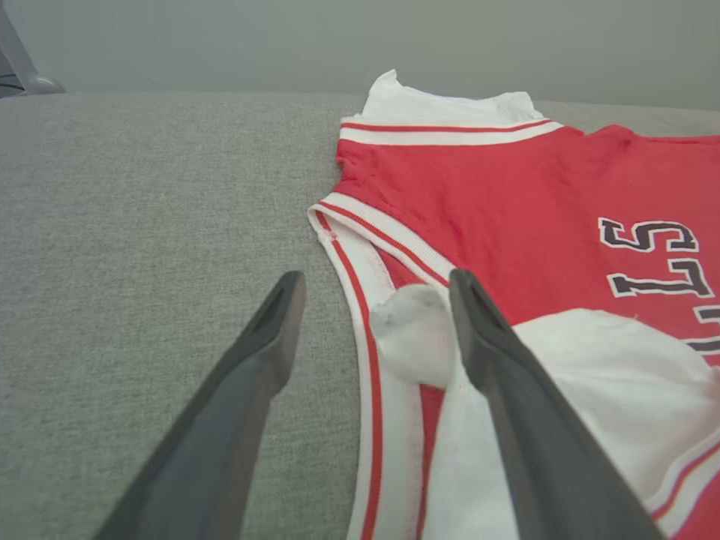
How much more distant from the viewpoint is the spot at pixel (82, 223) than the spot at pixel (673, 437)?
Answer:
about 40 mm
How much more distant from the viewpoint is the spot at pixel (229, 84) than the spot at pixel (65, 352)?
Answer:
about 291 mm
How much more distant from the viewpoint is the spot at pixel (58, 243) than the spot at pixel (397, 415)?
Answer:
about 28 mm
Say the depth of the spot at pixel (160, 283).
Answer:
about 153 mm
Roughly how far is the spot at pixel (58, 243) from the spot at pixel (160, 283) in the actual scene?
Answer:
about 55 mm
